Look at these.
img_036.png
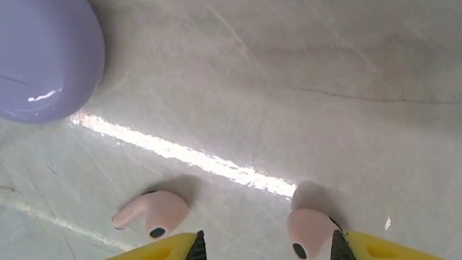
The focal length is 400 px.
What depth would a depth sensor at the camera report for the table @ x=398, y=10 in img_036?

around 10.6 centimetres

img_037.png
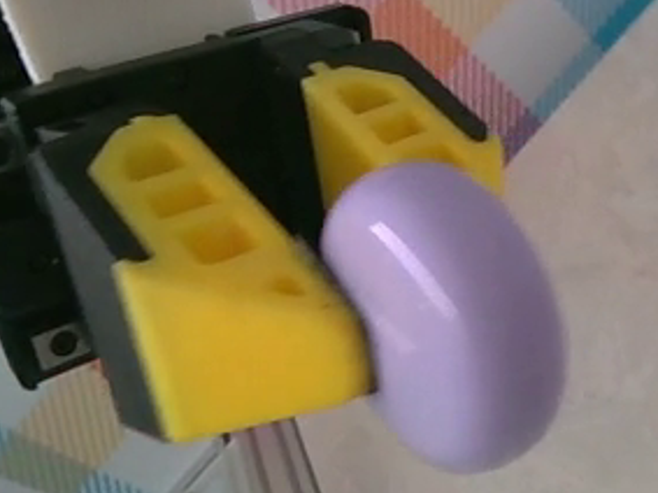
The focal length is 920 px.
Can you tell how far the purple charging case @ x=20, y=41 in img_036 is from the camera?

around 10.9 centimetres

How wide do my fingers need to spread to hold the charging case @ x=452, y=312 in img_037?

around 2.8 centimetres

